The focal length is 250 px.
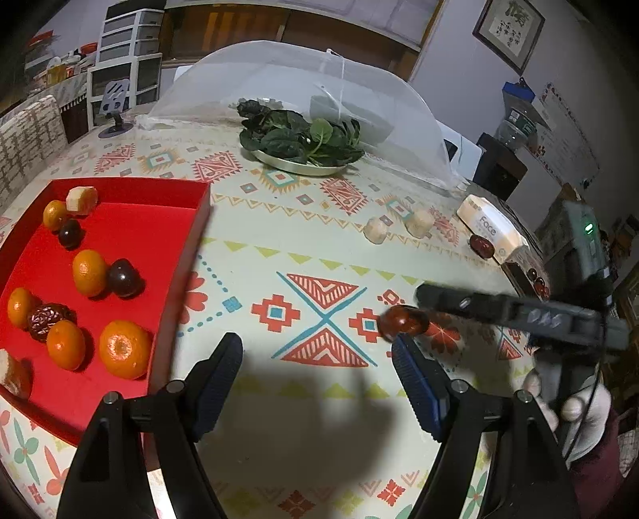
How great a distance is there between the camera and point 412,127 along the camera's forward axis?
1.429ft

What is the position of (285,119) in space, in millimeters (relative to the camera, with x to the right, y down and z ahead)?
(-47, -225, 313)

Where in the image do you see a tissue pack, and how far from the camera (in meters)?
(491, 232), 0.362 meters

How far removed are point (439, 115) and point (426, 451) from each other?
5.565 ft

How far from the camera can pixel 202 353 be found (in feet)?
0.483

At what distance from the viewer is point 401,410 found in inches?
6.26

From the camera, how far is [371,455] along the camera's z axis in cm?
13.1

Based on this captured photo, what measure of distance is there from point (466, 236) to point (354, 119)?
28.9 centimetres

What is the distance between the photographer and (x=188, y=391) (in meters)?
0.067

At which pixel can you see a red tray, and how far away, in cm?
[120,192], 19.0 cm

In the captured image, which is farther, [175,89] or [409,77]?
[409,77]

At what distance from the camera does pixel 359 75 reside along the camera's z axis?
41.8 cm

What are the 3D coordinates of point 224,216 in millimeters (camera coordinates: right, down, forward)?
(-96, -55, 236)

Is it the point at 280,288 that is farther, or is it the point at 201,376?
the point at 280,288

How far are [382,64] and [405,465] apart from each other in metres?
1.704

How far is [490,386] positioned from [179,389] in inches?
10.82

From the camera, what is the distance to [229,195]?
10.28 inches

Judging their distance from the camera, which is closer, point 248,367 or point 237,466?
point 237,466

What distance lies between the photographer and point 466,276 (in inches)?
11.86

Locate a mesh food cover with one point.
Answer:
(280, 76)
